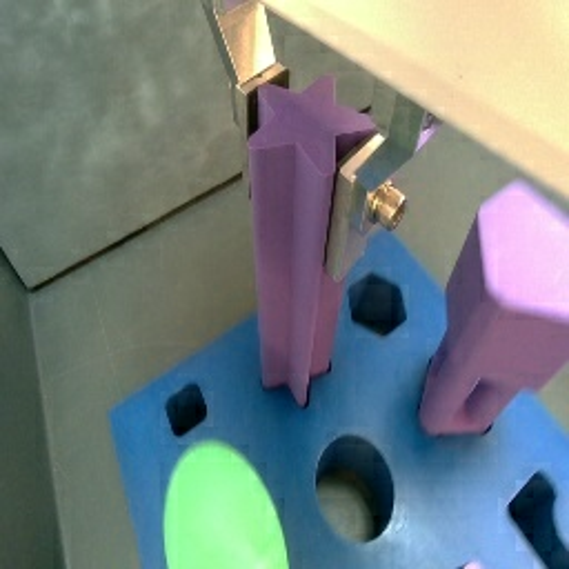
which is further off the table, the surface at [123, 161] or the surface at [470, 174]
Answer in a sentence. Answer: It's the surface at [123, 161].
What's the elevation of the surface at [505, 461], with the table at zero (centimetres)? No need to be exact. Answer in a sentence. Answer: It's 5 centimeters up.
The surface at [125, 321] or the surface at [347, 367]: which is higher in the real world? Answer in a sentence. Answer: The surface at [347, 367] is higher.
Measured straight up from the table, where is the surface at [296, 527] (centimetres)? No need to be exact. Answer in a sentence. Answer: It's 5 centimeters up.
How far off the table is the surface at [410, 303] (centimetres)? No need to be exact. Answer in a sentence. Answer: It's 5 centimeters up.
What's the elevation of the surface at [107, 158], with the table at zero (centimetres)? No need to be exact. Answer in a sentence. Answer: It's 5 centimeters up.
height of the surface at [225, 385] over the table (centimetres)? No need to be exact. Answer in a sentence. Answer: Its height is 5 centimeters.
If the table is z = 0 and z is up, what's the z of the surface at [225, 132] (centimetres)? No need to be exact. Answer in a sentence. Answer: It's 3 centimeters up.
